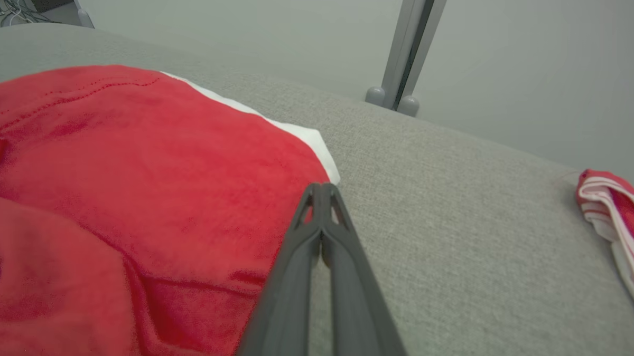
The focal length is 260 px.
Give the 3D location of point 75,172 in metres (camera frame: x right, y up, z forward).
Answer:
(-0.098, 0.002, 0.104)

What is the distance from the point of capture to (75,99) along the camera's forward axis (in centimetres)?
12.5

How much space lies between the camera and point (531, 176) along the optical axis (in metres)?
0.206

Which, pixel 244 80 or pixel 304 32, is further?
pixel 304 32

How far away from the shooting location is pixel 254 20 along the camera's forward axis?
0.556m

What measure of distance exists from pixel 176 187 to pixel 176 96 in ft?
0.221

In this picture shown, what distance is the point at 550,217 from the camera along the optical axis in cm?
17.1

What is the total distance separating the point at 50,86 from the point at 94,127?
3.2 cm

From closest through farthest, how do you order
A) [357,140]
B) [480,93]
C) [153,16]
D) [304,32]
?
[357,140] → [480,93] → [304,32] → [153,16]

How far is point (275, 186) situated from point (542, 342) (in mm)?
144

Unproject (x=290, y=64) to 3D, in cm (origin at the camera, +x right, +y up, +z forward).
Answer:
(-6.1, 26.1, 59.0)

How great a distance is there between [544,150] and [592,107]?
0.099m

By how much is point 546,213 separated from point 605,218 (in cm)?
3.6

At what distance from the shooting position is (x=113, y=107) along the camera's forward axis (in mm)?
129

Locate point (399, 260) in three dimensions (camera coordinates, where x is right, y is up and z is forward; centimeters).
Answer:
(4.4, -4.4, 13.7)

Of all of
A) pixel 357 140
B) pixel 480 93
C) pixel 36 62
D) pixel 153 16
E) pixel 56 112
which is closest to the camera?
pixel 56 112

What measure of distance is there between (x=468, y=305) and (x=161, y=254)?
136mm

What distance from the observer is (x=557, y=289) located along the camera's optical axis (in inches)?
5.23

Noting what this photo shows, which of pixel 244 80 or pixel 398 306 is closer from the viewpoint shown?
pixel 398 306

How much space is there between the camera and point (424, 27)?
1.424 feet

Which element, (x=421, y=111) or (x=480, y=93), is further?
(x=421, y=111)

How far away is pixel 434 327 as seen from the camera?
0.377ft

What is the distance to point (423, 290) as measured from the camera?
0.126 m
